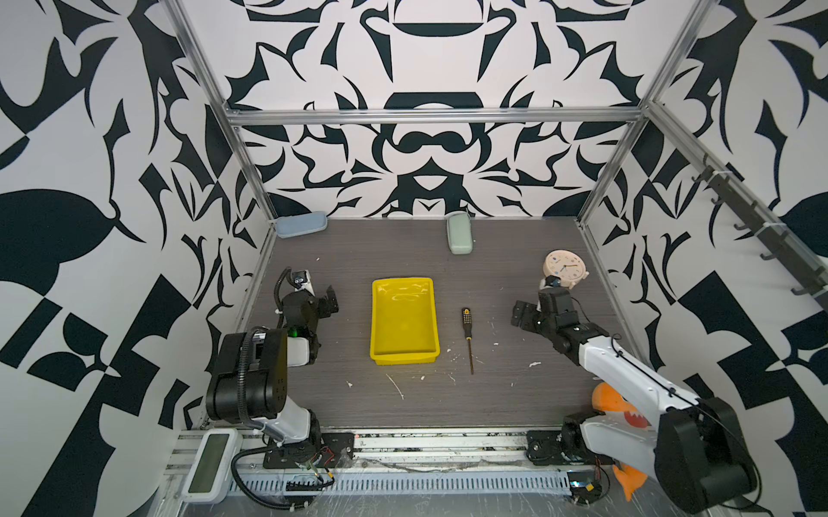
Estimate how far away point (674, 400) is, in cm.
45.1
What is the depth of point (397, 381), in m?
0.857
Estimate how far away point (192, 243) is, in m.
0.832
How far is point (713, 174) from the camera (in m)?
0.702
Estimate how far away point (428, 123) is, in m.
0.995
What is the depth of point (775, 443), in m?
0.612
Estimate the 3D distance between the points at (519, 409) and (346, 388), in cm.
44.3
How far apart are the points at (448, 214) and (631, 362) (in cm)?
83.0
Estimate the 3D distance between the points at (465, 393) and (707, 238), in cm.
67.9
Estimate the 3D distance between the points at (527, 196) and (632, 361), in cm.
77.6
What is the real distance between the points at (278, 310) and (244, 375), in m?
0.302
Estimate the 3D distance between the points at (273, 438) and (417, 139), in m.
0.865
